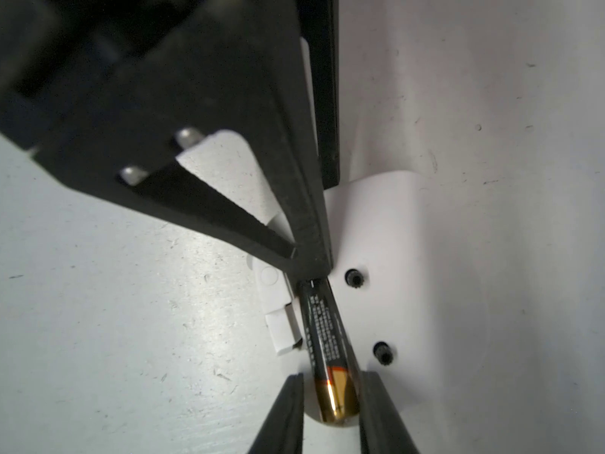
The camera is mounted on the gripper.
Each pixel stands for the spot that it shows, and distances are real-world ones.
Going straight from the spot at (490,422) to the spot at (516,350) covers 0.039 metres.
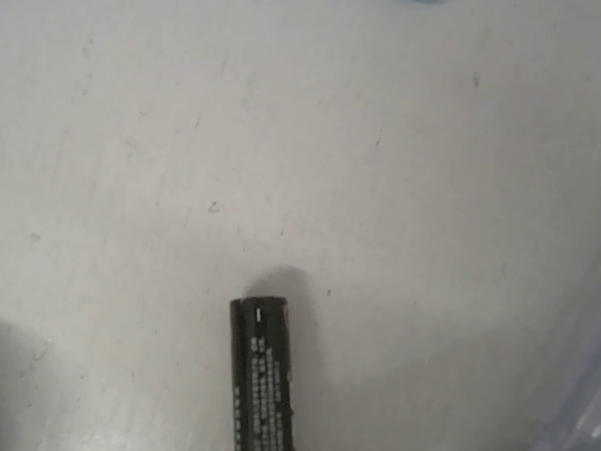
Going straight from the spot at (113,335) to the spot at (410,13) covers 0.112 metres.
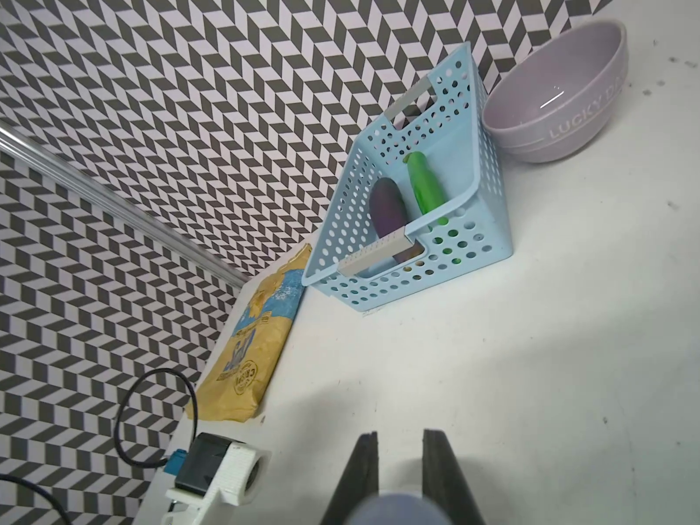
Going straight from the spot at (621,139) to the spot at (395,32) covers 0.319 metres.
